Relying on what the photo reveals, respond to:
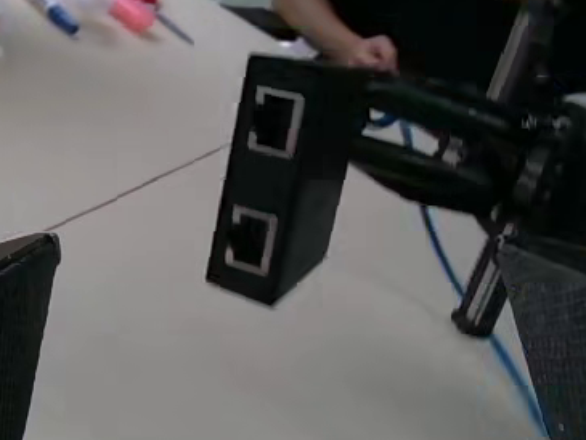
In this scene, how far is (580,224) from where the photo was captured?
186 mm

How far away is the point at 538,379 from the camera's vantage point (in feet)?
0.310

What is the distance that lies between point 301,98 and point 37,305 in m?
0.074

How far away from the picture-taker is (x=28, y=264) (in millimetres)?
83

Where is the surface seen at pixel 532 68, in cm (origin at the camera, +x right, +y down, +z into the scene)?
(8.2, -5.3, 22.9)

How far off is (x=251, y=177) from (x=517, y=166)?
0.088 metres

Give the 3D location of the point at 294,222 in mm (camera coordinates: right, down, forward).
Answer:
(0, 1, 144)

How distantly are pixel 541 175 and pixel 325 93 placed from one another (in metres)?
0.076

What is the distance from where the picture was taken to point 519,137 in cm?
18.8

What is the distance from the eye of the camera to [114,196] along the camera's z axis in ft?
1.242

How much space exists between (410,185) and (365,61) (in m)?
0.823

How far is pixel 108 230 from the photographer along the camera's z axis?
349 mm

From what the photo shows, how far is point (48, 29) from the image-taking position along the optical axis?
52.8 cm

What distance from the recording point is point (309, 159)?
143mm

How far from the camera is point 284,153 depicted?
0.140m

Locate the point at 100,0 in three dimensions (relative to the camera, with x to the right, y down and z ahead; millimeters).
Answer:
(-178, -203, 567)
